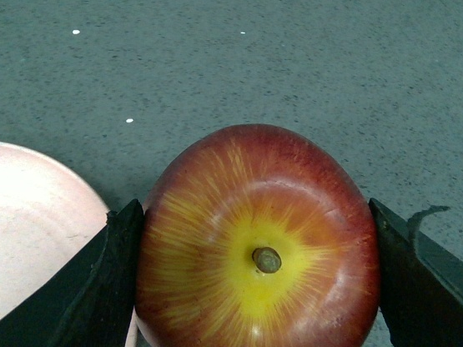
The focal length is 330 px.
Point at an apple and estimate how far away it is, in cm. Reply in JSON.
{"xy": [258, 238], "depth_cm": 8.3}
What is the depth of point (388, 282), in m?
0.085
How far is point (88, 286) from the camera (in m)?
0.066
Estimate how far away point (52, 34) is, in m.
0.293
